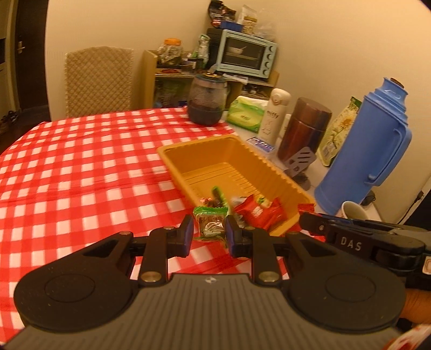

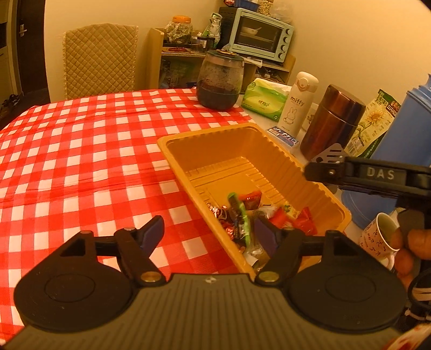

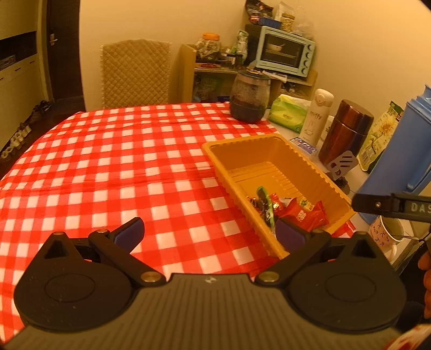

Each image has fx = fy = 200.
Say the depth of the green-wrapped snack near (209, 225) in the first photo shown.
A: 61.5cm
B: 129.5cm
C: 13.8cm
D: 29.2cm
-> C: 13.8cm
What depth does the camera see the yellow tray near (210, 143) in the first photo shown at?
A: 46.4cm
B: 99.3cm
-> A: 46.4cm
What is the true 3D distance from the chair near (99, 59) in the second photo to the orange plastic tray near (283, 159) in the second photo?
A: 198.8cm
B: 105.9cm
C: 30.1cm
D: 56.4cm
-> B: 105.9cm
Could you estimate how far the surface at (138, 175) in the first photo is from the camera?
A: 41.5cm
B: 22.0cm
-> A: 41.5cm
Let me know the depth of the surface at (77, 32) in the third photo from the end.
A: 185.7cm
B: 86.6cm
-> B: 86.6cm
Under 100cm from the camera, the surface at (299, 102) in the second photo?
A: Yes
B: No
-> A: Yes
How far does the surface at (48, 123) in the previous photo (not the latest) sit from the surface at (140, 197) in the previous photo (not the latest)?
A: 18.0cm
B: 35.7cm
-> B: 35.7cm
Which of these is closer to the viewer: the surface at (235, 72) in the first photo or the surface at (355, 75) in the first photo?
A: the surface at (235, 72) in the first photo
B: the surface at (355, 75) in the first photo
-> B: the surface at (355, 75) in the first photo
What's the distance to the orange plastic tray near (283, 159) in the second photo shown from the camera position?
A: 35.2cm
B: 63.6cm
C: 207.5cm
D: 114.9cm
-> A: 35.2cm
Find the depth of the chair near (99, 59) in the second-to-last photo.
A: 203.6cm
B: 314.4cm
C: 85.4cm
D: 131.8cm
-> C: 85.4cm
